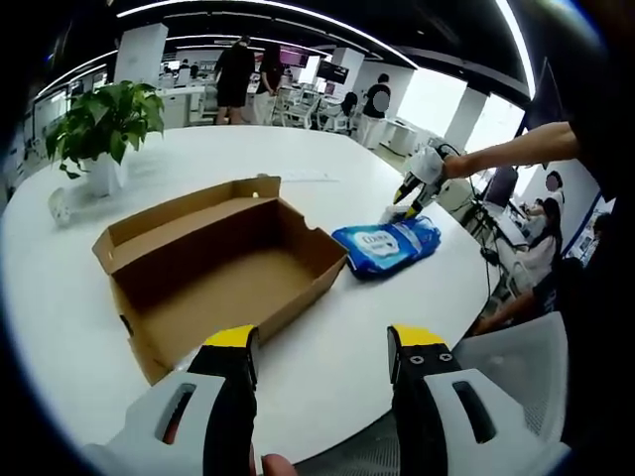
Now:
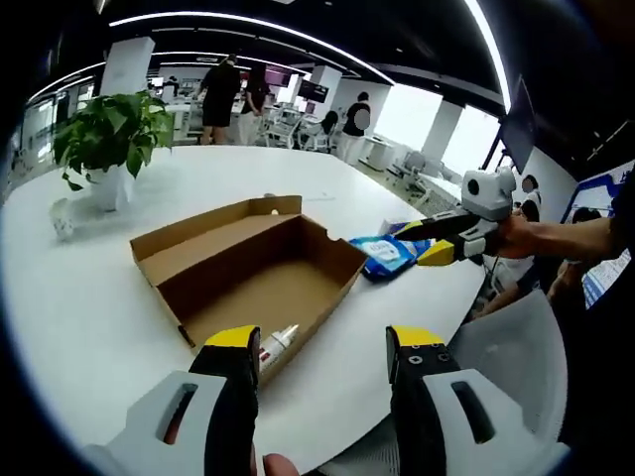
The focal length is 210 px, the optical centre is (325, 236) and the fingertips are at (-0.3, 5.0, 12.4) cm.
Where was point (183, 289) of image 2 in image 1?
[143, 277]
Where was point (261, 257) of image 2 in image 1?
[231, 245]
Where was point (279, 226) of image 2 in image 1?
[248, 211]
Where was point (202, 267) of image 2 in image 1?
[164, 254]
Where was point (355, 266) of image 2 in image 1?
[334, 259]
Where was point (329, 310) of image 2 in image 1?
[299, 308]
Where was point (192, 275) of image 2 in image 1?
[149, 263]
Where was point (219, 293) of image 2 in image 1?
[184, 282]
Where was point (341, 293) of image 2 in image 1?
[312, 288]
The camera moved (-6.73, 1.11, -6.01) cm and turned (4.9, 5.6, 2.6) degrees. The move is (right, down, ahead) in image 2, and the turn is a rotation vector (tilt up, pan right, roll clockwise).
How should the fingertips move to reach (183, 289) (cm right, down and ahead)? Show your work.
Same point in image 1: (143, 277)
Lens distortion: too large to triangulate
Depth by eye: about 21.7 cm
Right of the camera: about -18.2 cm
Down from the camera: about 6.7 cm
Offset = (right, down, depth) - fingertips = (-18.2, 6.7, 21.7) - (-0.3, 5.0, 12.4) = (-17.9, 1.7, 9.3) cm
Is that point where the fingertips would close? no
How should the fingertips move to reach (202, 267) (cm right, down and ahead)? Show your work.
Same point in image 1: (164, 254)
Lens distortion: too large to triangulate
Depth by eye: about 23.7 cm
Right of the camera: about -15.9 cm
Down from the camera: about 4.0 cm
Offset = (right, down, depth) - fingertips = (-15.9, 4.0, 23.7) - (-0.3, 5.0, 12.4) = (-15.6, -1.0, 11.3) cm
Is that point where the fingertips would close? no
